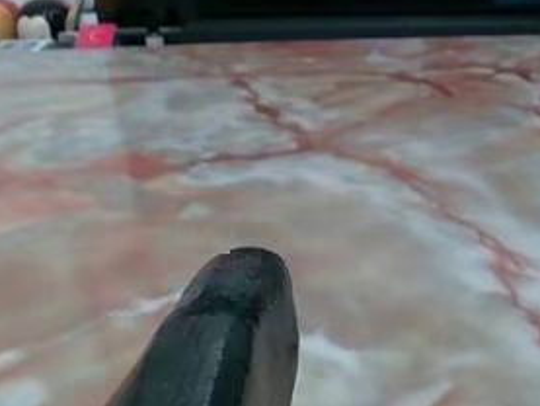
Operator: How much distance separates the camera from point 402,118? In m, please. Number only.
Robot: 0.589
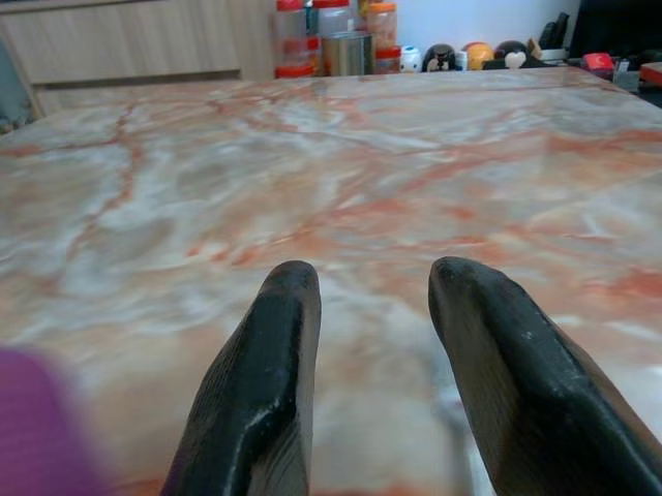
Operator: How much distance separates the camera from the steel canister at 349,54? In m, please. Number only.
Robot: 1.144
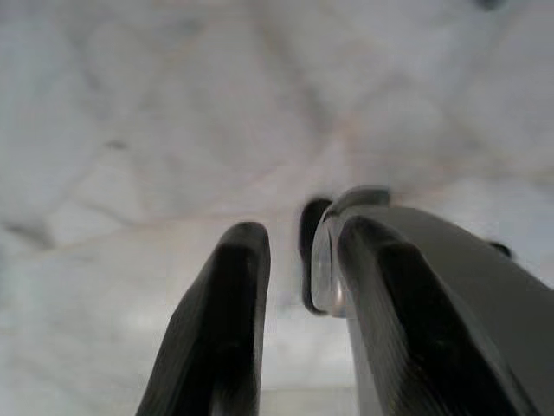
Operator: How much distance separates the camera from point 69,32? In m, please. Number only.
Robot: 0.820
